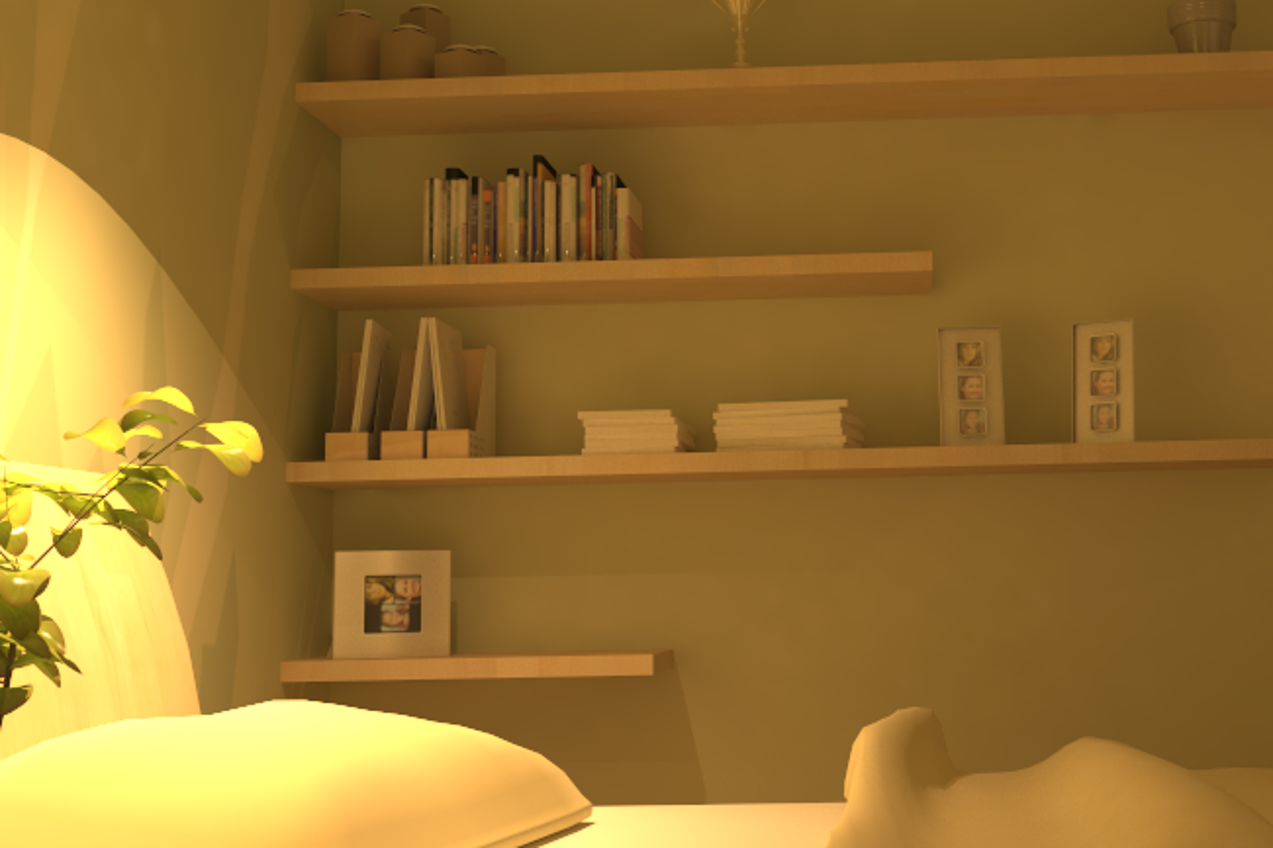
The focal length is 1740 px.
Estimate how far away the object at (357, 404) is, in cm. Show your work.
Endpoints: (378, 332), (351, 459)
Real span ≈ 27.7 cm
Apparent span = √((378 − 351)² + (459 − 332)²) = 130 px
Distance from the camera = focal length × real span ÷ apparent span = 1740 × 27.7 ÷ 130 = 370.8 cm
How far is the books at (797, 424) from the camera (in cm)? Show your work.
Endpoints: (714, 432), (864, 425)
Real span ≈ 31.5 cm
Apparent span = √((864 − 714)² + (432 − 425)²) = 150 px
Distance from the camera = focal length × real span ÷ apparent span = 1740 × 31.5 ÷ 150 = 365.4 cm
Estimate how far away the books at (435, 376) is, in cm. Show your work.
Endpoints: (432, 317), (441, 427)
Real span ≈ 23.3 cm
Apparent span = √((441 − 432)² + (427 − 317)²) = 110 px
Distance from the camera = focal length × real span ÷ apparent span = 1740 × 23.3 ÷ 110 = 368.6 cm
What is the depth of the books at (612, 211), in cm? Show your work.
Endpoints: (612, 172), (609, 260)
Real span ≈ 19.0 cm
Apparent span = √((612 − 609)² + (260 − 172)²) = 88 px
Distance from the camera = focal length × real span ÷ apparent span = 1740 × 19.0 ÷ 88 = 375.7 cm
